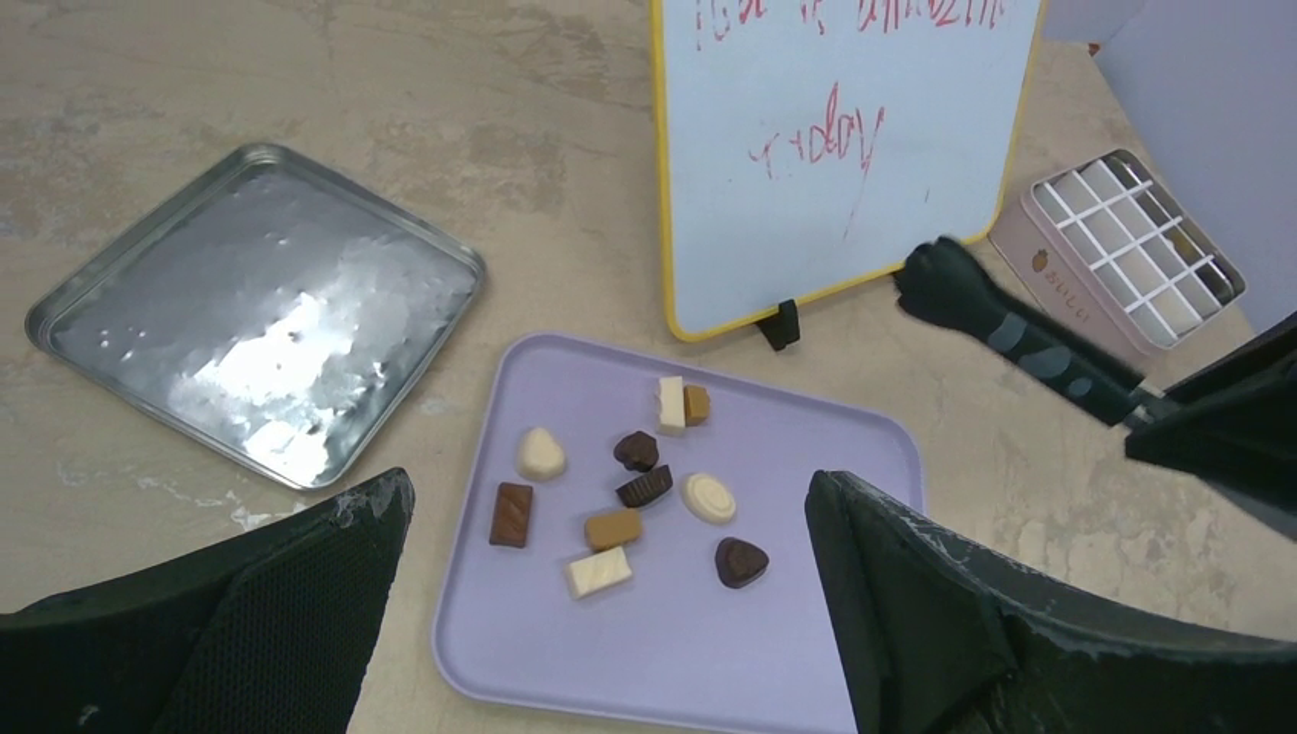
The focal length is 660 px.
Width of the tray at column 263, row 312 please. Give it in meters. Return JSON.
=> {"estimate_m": 0.191}
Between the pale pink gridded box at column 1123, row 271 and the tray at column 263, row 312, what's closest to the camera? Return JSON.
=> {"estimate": "tray"}
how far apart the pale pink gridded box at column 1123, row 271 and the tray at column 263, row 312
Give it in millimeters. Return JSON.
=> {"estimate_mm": 706}
